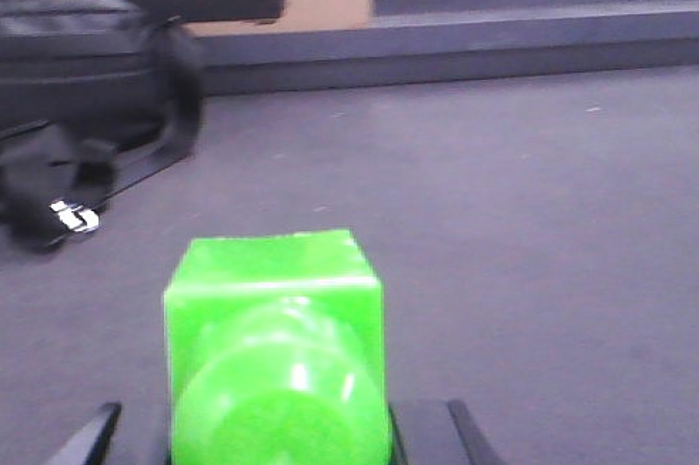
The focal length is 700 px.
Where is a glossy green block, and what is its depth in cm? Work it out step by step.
Position in the image: (280, 428)
Edge pixels: (172, 435), (389, 425)
Size in the image = √((389 - 172)² + (435 - 425)²) = 217 px
Physical size ≈ 2.8 cm
Depth = focal length × physical size / size in the image = 700 × 2.8 / 217 = 9.0 cm
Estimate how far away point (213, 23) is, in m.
0.839
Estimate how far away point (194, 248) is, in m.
0.123
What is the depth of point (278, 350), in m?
0.089
